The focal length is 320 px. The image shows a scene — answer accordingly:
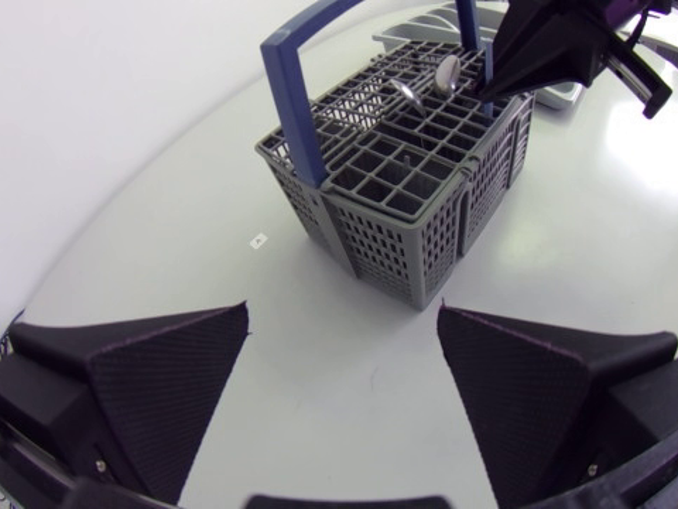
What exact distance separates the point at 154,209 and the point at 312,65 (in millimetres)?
416

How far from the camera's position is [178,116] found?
534mm

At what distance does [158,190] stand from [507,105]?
499mm

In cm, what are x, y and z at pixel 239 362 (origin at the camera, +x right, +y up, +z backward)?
(-8.9, -9.8, -26.7)

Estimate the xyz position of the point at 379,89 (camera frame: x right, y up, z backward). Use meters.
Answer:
(0.032, 0.131, -0.231)

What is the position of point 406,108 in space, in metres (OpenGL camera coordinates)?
(0.048, 0.104, -0.208)

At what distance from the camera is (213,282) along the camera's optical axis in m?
0.324

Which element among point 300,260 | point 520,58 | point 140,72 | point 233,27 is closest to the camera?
point 520,58

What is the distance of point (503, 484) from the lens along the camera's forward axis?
0.057 m

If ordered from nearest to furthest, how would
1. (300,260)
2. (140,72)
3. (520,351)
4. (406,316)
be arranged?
(520,351)
(406,316)
(300,260)
(140,72)

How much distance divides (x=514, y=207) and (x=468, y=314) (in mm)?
245

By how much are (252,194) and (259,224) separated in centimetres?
5.4

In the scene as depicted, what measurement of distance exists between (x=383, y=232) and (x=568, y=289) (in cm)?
18.0

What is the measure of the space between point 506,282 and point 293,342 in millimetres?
188

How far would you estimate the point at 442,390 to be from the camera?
0.214 m

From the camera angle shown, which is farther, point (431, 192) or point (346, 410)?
point (346, 410)

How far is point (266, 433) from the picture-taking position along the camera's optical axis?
0.744 feet

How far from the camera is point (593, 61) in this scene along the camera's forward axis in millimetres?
116

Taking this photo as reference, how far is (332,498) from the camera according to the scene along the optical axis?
0.614 ft

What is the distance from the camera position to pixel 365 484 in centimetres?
18.9

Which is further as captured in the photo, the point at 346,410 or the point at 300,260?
the point at 300,260

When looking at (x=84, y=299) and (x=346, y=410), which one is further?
(x=84, y=299)

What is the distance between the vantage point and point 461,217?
0.219 meters
